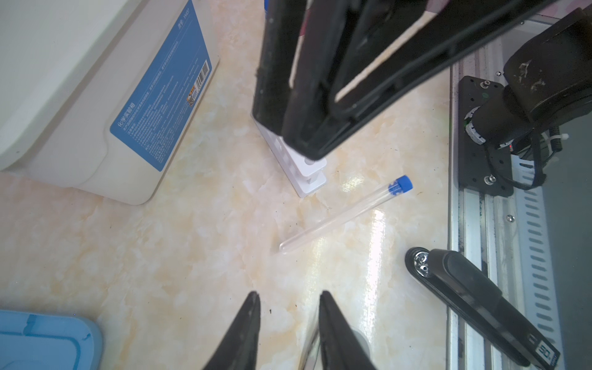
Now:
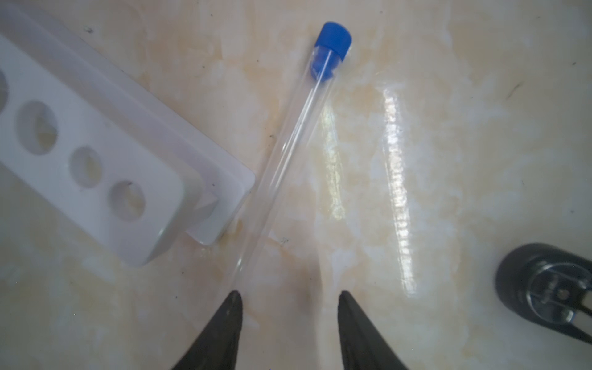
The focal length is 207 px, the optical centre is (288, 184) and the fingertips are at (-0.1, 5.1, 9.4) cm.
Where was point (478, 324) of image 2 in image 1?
[395, 273]
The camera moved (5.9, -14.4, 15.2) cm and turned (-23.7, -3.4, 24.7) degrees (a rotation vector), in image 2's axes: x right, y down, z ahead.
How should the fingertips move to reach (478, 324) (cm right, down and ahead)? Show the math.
In image 1: (395, 273)
Lens distortion: small
With the camera's turn undone = (395, 273) rotated by (23.7, 3.4, -24.7) degrees = (416, 133)
Parallax in y = 133 - 324 = -191 px
Pixels from centre = 133 - 184 = -51 px
Depth = (focal length * move down - pixels from centre * move ahead) / parallax = (207 * (-14.4) - (-51) * 15.2) / (-191) = (-2980.8 - (-775.2)) / (-191) = -2205.6 / (-191) = 11.5 cm
Right of the camera: about 10.6 cm
Down from the camera: about 7.3 cm
From the fingertips = (right, down, depth) - fingertips = (10.6, 7.3, 11.5) - (-0.1, 5.1, 9.4) = (10.7, 2.2, 2.1) cm
Would closing now pinch that exact spot? no
